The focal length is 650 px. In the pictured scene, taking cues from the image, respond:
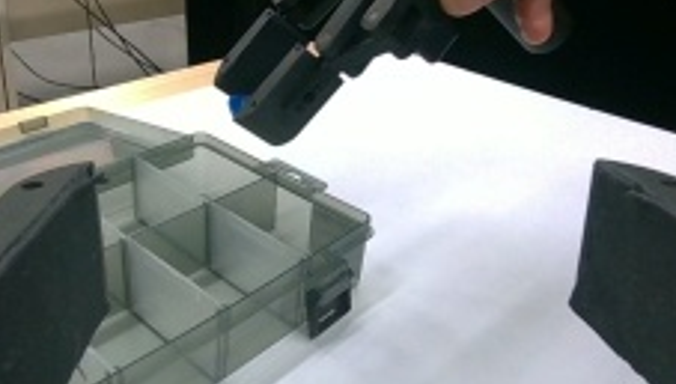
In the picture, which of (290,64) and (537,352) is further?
(537,352)

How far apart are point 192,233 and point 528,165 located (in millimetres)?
280

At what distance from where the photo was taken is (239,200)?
33.1 centimetres

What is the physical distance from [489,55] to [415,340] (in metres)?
0.635

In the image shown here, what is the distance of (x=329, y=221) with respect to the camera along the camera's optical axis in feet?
1.088

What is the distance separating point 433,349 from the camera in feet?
0.989

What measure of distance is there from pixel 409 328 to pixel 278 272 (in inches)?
2.70

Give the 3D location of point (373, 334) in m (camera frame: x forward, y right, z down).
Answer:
(0.306, 0.016, 0.066)

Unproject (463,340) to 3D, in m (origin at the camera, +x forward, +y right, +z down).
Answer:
(0.309, 0.057, 0.069)

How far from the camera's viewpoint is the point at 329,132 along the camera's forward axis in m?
0.507

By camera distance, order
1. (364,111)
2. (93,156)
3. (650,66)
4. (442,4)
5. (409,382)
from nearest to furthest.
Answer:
1. (442,4)
2. (409,382)
3. (93,156)
4. (364,111)
5. (650,66)

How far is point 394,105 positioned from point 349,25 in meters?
0.353

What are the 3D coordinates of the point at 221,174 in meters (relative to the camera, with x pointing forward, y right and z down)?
(0.367, -0.067, -0.010)

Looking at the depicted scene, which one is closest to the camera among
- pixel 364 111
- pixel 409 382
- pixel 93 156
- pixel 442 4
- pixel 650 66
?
pixel 442 4

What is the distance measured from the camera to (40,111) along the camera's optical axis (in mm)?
534

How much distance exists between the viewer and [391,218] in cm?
39.9

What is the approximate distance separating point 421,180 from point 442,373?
18.2cm

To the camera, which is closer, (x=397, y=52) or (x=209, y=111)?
(x=397, y=52)

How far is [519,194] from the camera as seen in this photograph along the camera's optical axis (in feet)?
1.464

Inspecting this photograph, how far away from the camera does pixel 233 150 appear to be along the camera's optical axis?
1.220 ft

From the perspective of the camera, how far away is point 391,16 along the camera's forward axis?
21.4cm

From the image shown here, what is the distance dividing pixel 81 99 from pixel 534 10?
436mm

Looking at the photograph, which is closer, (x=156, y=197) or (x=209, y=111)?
(x=156, y=197)
